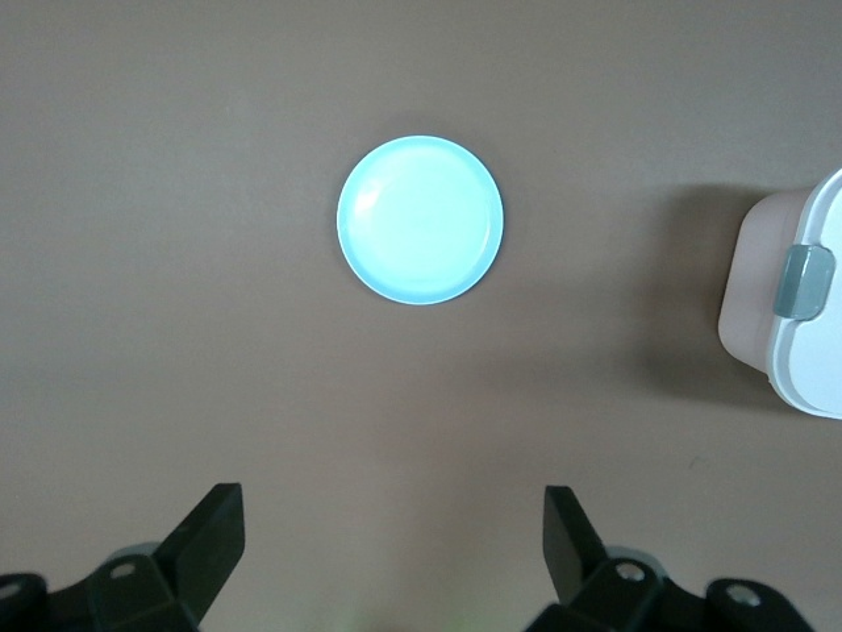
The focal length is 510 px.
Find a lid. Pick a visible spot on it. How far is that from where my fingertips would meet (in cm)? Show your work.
Where the fingertips would meet: pixel (393, 514), depth ≈ 16.4 cm
Lid: pixel (805, 352), depth ≈ 45.6 cm
Ahead = object depth − fingertip depth = 45.6 − 16.4 = 29.2 cm
Right of the fingertips ≈ 35.4 cm
Down from the fingertips ≈ -3.5 cm
Straight-line distance = √(ahead² + right² + down²) = √(29.2² + 35.4² + (-3.5)²) = 46.0 cm
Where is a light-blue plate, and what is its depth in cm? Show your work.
Position in the image: (419, 217)
Opposite edges: (420, 136), (420, 304)
Apparent size = 304 − 136 = 168 px
Actual size ≈ 18.7 cm
Depth = focal length × actual size ÷ apparent size = 510 × 18.7 ÷ 168 = 56.8 cm
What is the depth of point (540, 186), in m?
0.581
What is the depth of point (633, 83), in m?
0.562
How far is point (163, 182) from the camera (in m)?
0.581
